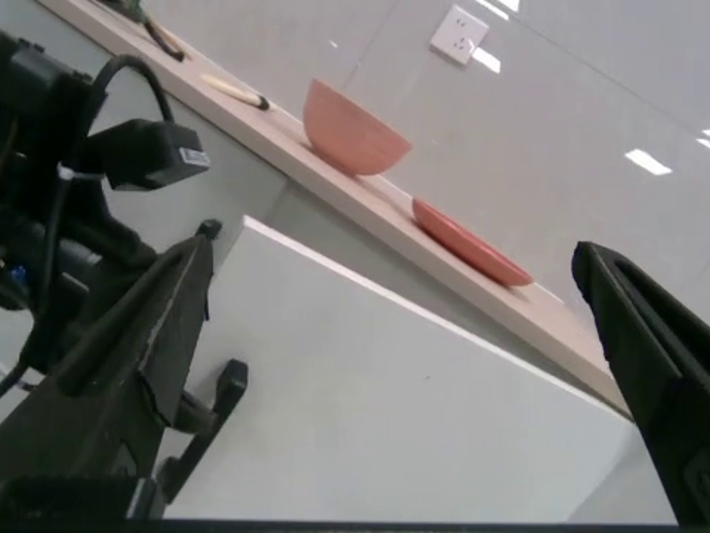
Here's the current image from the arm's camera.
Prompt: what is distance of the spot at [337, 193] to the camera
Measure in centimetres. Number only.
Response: 43.1

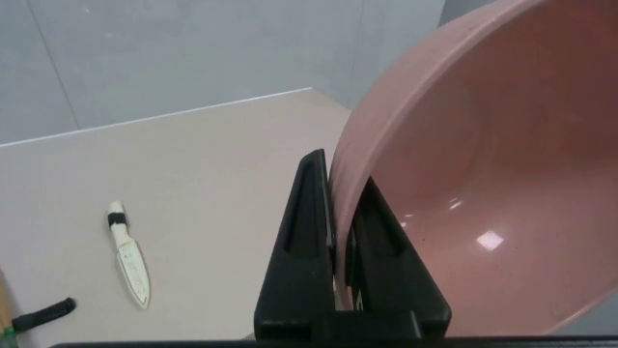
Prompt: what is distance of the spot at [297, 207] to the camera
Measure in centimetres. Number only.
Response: 9.0

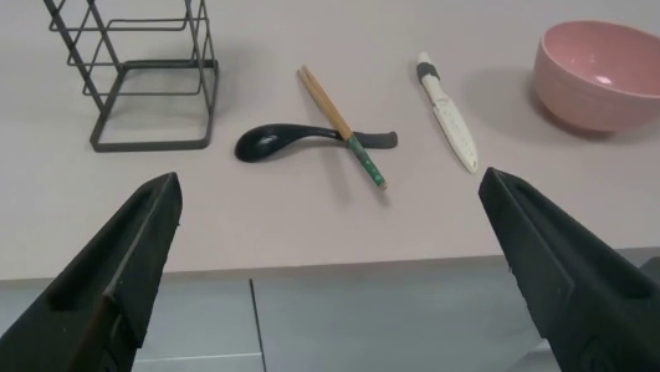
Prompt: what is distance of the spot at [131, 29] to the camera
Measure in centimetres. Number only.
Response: 53.3

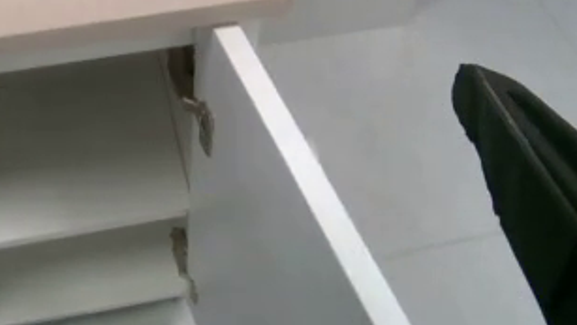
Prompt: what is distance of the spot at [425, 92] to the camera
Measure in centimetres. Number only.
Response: 132.3

